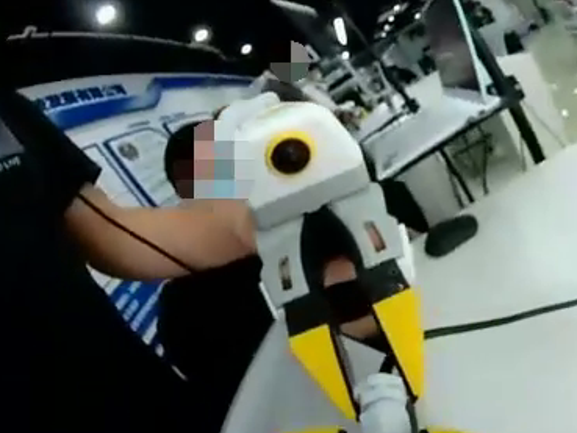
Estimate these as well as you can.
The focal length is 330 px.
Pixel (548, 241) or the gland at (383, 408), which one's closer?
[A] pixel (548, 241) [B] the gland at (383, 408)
B

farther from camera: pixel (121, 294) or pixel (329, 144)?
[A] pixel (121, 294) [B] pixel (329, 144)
A

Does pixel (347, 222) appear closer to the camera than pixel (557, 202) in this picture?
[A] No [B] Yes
B

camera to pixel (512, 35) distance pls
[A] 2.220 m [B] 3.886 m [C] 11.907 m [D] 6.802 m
B

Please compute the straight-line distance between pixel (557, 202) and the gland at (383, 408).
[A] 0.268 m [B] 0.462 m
B

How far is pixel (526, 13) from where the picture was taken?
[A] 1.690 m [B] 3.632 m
B

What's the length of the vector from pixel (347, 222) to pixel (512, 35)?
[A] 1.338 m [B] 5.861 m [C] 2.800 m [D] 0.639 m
B

